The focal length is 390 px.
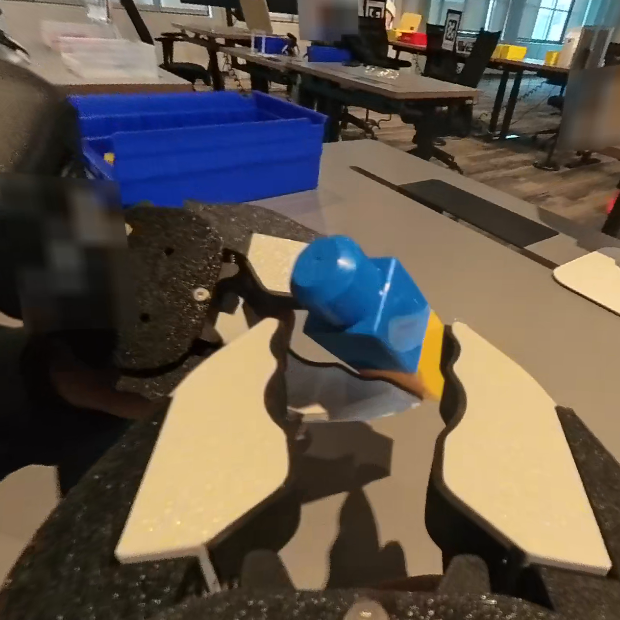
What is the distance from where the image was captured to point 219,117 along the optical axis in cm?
71.9

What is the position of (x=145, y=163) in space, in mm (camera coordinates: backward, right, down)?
(-497, -176, -160)

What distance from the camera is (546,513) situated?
0.06 metres

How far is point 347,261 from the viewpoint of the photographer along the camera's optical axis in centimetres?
12.3

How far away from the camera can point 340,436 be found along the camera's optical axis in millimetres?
259

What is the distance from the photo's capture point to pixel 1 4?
5.65 m

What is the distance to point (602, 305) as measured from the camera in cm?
38.1

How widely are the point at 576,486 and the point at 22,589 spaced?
0.286 feet

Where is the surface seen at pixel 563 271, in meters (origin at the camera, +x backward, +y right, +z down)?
(-0.435, 0.303, -0.044)

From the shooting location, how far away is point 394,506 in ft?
0.71

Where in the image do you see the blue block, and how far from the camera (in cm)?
(361, 305), 12.7 cm

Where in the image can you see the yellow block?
(433, 357)

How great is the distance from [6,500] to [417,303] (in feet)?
0.81

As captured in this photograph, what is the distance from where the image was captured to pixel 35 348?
216 mm
